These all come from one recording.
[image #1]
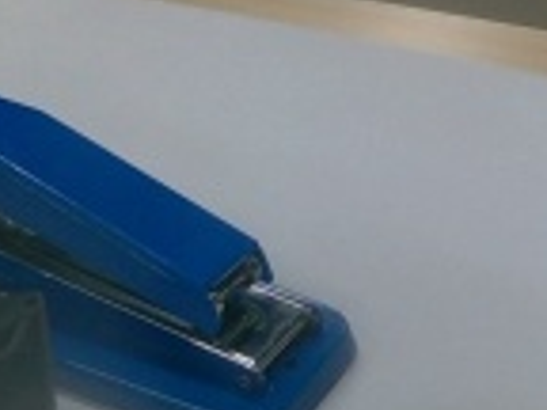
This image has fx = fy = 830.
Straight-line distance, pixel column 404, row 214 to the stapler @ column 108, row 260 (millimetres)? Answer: Roughly 107 mm.
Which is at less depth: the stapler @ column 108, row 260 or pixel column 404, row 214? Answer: The stapler @ column 108, row 260.
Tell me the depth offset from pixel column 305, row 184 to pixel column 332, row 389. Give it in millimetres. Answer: Roughly -84 mm.
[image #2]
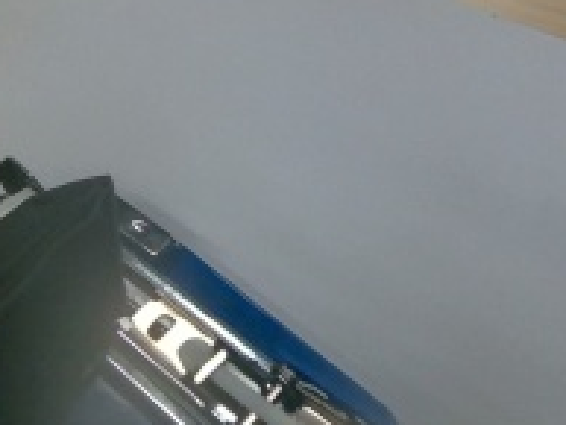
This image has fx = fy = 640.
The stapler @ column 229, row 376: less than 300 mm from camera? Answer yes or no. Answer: Yes.
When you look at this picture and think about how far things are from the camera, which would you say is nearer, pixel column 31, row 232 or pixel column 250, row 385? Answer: Pixel column 31, row 232.
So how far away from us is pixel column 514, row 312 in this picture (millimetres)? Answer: Roughly 180 mm.
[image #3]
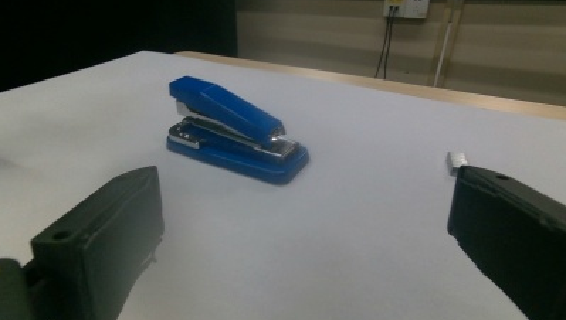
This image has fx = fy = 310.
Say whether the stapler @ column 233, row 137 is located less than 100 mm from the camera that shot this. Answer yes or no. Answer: No.
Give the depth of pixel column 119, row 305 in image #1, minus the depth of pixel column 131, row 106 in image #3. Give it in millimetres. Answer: -167 mm.
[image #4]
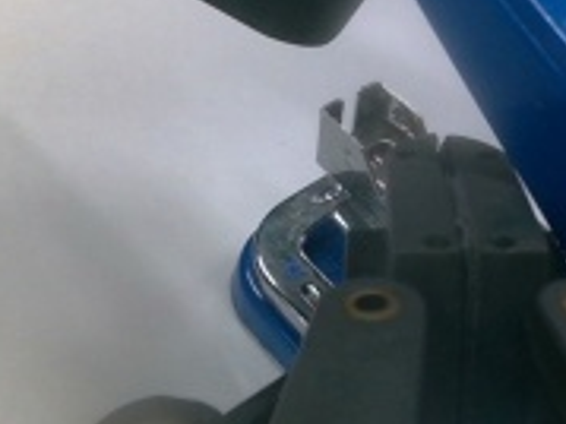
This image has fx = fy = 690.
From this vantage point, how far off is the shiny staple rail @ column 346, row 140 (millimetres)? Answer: Roughly 119 mm.
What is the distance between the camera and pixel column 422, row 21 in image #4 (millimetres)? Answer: Roughly 211 mm.
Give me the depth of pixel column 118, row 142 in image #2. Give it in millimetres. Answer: Roughly 247 mm.
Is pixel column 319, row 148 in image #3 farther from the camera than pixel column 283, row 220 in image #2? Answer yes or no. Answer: Yes.
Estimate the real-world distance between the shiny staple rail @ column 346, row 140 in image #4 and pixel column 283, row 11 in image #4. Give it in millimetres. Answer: Roughly 31 mm.
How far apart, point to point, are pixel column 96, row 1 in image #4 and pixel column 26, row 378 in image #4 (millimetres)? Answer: Roughly 126 mm.
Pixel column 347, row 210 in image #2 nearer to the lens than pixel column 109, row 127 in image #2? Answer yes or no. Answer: Yes.
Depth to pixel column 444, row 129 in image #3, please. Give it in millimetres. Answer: Roughly 305 mm.
